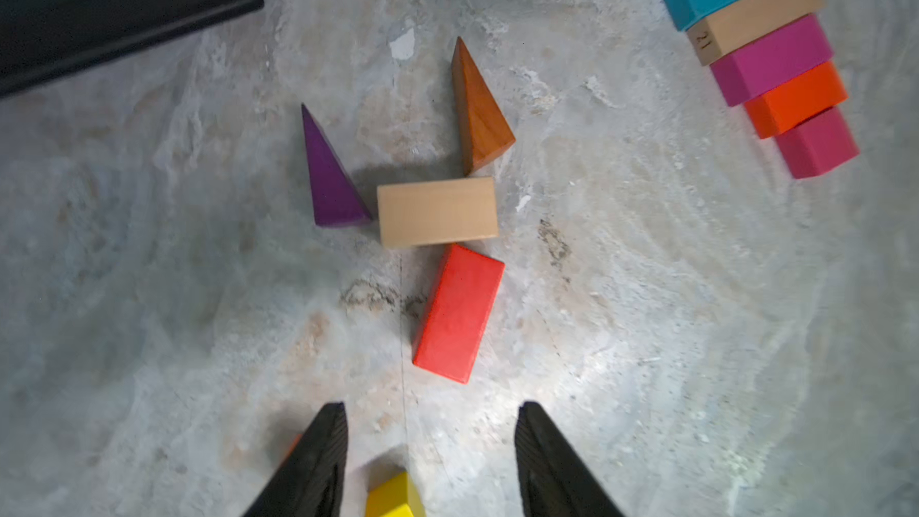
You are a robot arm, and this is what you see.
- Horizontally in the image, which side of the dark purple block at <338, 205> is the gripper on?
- right
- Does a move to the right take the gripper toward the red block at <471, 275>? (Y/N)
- Y
